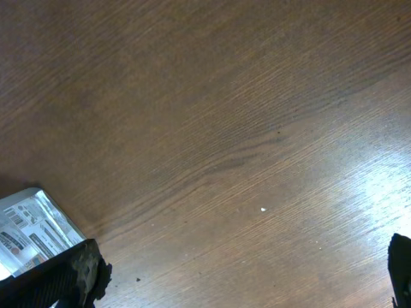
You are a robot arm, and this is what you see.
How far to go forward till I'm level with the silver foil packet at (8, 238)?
It's 5.0 in.
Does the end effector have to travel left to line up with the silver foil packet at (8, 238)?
yes
